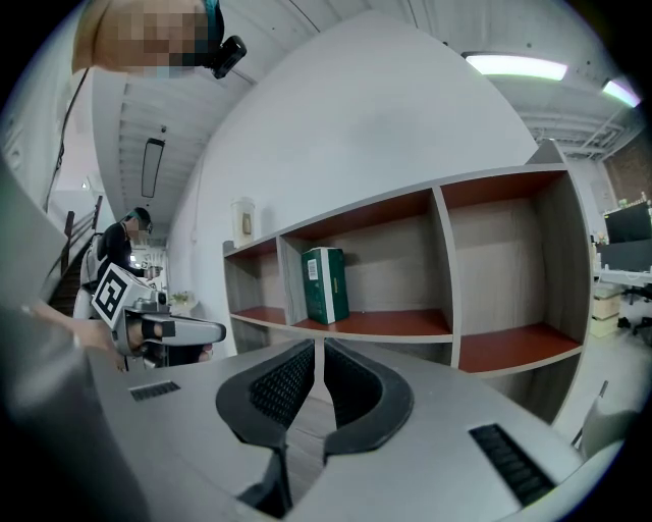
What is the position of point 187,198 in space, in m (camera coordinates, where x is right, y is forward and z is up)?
(-1.803, 1.522, 0.806)

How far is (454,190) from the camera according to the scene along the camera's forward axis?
0.181 metres

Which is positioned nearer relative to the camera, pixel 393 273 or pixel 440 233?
pixel 440 233

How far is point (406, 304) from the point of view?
1.016 feet

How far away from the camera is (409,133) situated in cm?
29.7

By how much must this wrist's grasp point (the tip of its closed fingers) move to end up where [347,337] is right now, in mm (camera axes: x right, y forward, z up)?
(44, 145, -83)

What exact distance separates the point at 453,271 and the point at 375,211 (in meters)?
0.161

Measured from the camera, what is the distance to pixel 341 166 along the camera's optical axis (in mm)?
399

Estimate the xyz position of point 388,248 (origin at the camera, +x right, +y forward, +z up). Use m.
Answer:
(0.141, 0.335, 0.027)

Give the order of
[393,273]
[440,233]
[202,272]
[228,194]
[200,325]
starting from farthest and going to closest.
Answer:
[202,272], [228,194], [393,273], [440,233], [200,325]

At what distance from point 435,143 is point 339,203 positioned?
0.288 meters

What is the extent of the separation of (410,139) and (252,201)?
52.8cm

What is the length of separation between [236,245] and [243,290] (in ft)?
0.582

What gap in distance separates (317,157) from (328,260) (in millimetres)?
357

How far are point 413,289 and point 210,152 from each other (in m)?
2.005

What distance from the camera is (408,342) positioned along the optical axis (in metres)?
0.198

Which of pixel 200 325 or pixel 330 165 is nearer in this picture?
pixel 200 325

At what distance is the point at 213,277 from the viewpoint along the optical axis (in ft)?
2.903

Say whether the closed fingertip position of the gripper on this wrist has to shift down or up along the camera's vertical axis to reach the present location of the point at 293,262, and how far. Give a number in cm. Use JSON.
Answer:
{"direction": "up", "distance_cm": 4.7}

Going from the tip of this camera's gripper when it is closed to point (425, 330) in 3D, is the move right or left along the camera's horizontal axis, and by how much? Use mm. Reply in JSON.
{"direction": "right", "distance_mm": 159}

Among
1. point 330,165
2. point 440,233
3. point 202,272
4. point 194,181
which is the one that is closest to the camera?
point 440,233

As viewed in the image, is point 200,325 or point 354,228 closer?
point 200,325

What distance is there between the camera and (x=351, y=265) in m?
0.380

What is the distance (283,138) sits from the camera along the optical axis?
1.772 feet

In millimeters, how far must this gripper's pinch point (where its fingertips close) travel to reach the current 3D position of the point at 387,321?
221

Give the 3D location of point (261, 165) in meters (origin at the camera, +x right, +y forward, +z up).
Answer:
(-0.300, 0.613, 0.435)

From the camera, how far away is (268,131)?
608 millimetres
